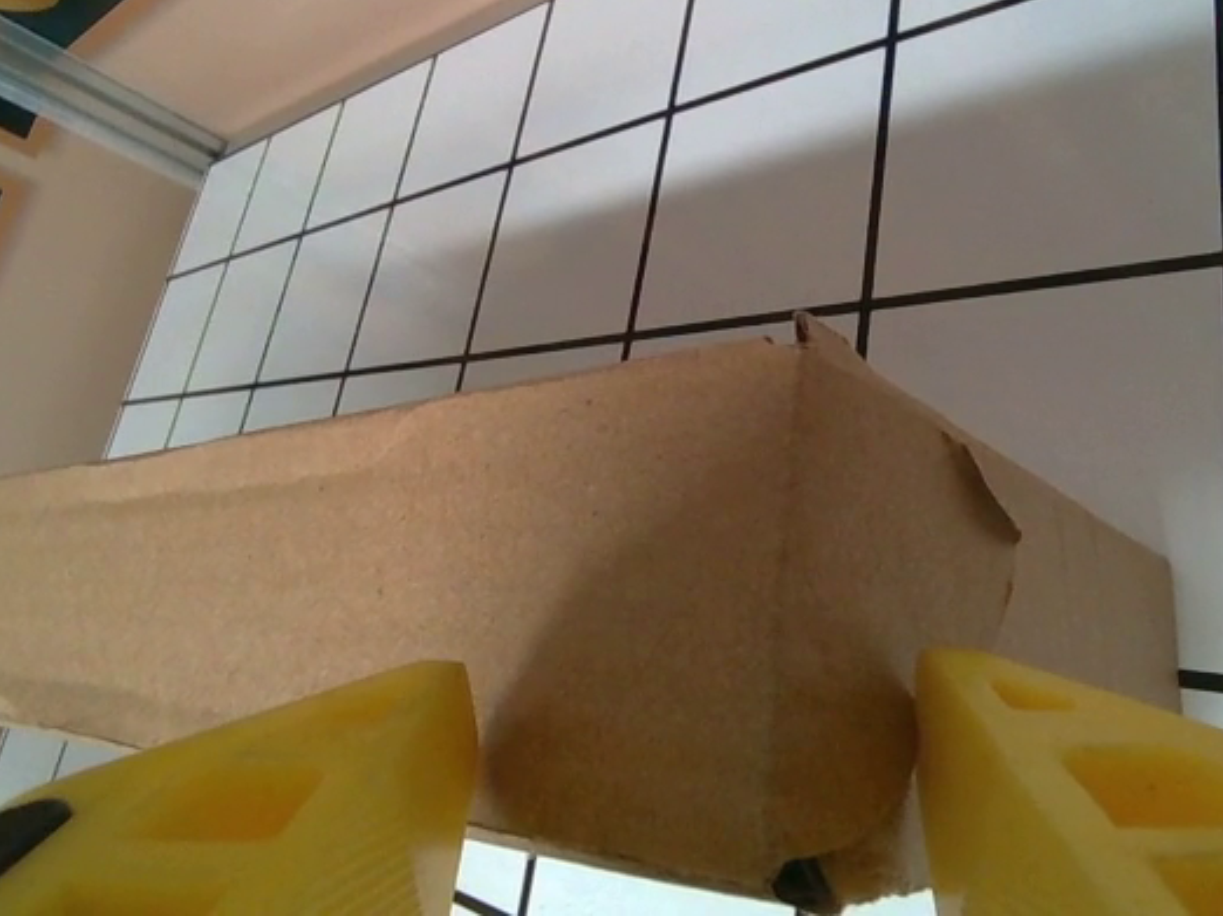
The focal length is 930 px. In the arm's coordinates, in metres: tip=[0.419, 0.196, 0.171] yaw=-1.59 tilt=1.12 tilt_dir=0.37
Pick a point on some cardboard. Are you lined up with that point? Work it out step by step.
Cardboard: at (692, 563)
Spot straight below the gripper: (687, 705)
Gap right in the picture ≈ 0.008 m
Gap up in the picture ≈ 0.011 m
Picture right, in the arm's axes = (cos(yaw), sin(yaw)) = (cos(-1.59), sin(-1.59)) = (-0.019, -1.000)
Picture up, in the arm's axes = (-sin(yaw), cos(yaw)) = (1.000, -0.019)
Move = gap right × picture right + gap up × picture up = 0.008 × (-0.019, -1.000) + 0.011 × (1.000, -0.019) = (0.011, -0.008) m
Goal = tip + move = (0.419, 0.196) + (0.011, -0.008) = (0.430, 0.188) m
Distance to move = √(0.011² + (-0.008)²) = 0.014 m
Lined up (within 0.02 m)? 0.014 < 0.02, so yes
